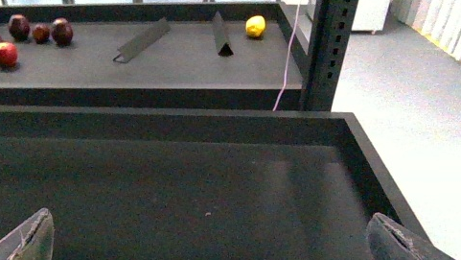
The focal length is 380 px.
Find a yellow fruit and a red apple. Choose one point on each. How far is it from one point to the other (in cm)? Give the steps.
Yellow fruit: at (256, 24), depth ≈ 131.9 cm
Red apple: at (4, 53), depth ≈ 119.6 cm
Gap across the image ≈ 82.8 cm
Depth gap = 131.9 - 119.6 = 12.3 cm
Total distance = √(gap across the image² + depth gap²) = √(82.8² + 12.3²) = 83.7 cm
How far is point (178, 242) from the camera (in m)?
0.60
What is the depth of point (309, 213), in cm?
65.2
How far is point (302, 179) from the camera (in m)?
0.72
